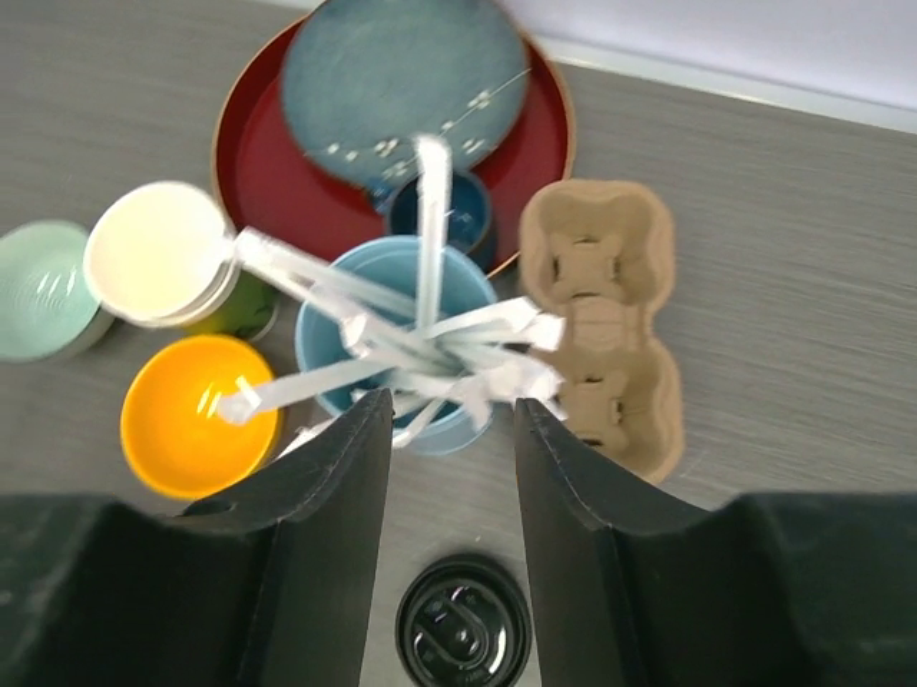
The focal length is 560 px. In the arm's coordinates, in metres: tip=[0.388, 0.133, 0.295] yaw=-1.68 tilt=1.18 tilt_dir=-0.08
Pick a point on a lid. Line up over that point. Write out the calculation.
Lid: at (463, 629)
Going straight down, the gripper lands at: (483, 478)
Gap right in the picture ≈ -0.013 m
Gap up in the picture ≈ -0.095 m
Picture right, in the arm's axes = (cos(yaw), sin(yaw)) = (cos(-1.68), sin(-1.68)) = (-0.109, -0.994)
Picture up, in the arm's axes = (-sin(yaw), cos(yaw)) = (0.994, -0.109)
Move = gap right × picture right + gap up × picture up = -0.013 × (-0.109, -0.994) + (-0.095) × (0.994, -0.109) = (-0.093, 0.023) m
Target = tip + move = (0.388, 0.133) + (-0.093, 0.023) = (0.295, 0.156) m
Distance to move = √((-0.093)² + 0.023²) = 0.096 m
Lined up before moving (within 0.02 m)? 0.096 ≥ 0.02, so no
